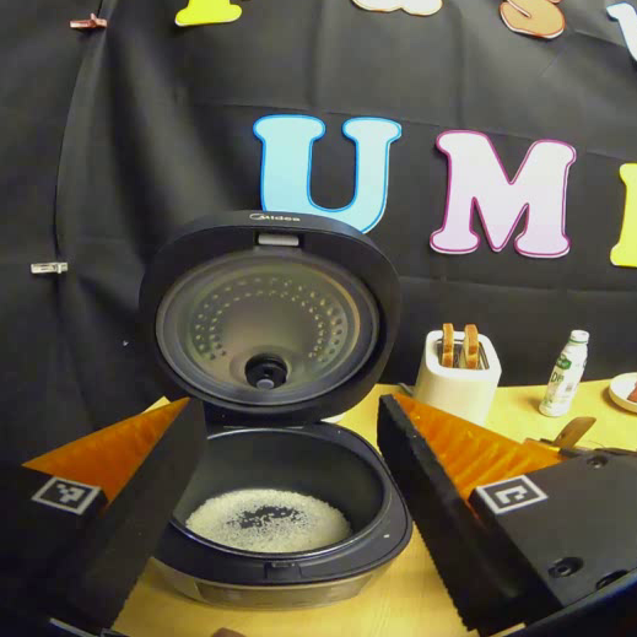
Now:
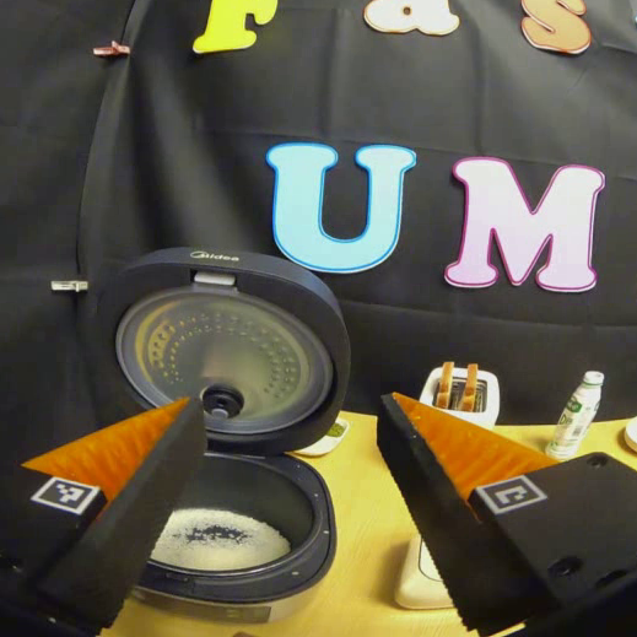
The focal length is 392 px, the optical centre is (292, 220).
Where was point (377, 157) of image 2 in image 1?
[363, 129]
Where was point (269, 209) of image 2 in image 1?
[257, 180]
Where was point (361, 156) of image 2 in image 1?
[348, 128]
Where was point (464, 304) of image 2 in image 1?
[448, 270]
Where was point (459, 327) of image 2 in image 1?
[444, 292]
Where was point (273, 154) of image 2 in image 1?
[260, 125]
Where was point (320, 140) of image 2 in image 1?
[308, 112]
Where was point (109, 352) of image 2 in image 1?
[151, 327]
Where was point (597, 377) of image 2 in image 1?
[582, 335]
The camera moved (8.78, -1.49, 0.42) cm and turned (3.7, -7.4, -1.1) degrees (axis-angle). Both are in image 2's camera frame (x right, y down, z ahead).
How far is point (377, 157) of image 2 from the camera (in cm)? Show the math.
Match in image 1: (363, 129)
Lens distortion: too large to triangulate
Depth by eye ≈ 84.1 cm
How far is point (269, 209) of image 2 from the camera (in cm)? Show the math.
Match in image 1: (257, 180)
Lens distortion: small
Corrected for the turn = (257, 180) rotated by (-3.7, 7.4, 1.1) degrees = (308, 205)
Shift in x = 308 − 269 = 39 px
Pixels from centre = 308 − 292 = 16 px
Depth = (focal length × move right − pixels from centre × move ahead) / shift = (392 × 8.78 − 16 × 0.42) / 39 = (3441.76 − 6.72) / 39 = 3435.04 / 39 = 88.1 cm
